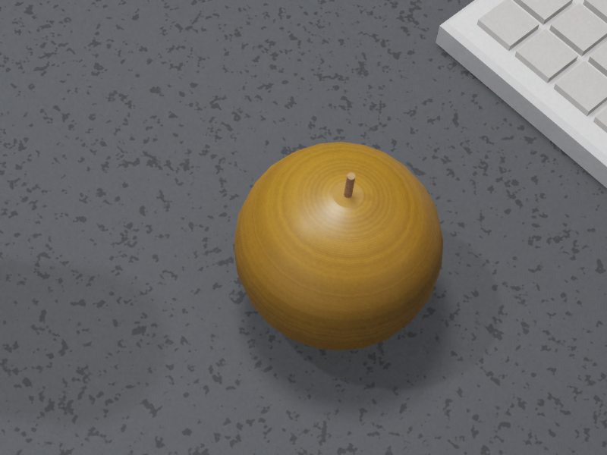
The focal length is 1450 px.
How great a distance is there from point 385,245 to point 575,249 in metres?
0.099

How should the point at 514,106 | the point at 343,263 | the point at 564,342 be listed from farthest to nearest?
the point at 514,106
the point at 564,342
the point at 343,263

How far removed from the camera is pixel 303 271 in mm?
429

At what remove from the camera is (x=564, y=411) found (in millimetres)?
468

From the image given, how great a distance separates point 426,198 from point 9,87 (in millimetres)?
165

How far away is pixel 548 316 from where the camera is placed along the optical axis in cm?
48.6

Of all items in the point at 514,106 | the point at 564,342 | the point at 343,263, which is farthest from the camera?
the point at 514,106

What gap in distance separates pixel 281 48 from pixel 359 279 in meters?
0.138

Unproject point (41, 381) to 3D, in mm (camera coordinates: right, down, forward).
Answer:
(-83, 49, 461)

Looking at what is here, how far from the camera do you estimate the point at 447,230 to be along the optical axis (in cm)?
50.1

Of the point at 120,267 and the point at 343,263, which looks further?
the point at 120,267

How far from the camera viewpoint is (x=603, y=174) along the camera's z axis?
0.509 metres

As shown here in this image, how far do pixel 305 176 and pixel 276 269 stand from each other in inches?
1.17

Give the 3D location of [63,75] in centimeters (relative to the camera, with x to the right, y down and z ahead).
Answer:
(-8.7, -5.5, 52.3)

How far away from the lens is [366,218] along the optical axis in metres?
0.430

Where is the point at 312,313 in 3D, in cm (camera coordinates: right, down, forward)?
(0.3, 2.6, 43.4)

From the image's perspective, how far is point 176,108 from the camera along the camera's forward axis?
1.704ft

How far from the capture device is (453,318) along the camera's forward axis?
0.483 m

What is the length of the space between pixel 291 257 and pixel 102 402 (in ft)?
0.266

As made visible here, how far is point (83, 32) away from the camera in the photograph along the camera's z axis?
53.4cm

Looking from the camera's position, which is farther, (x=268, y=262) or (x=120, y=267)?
(x=120, y=267)

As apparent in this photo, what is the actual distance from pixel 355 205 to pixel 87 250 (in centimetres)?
10.5

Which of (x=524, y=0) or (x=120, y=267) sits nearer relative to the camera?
(x=120, y=267)
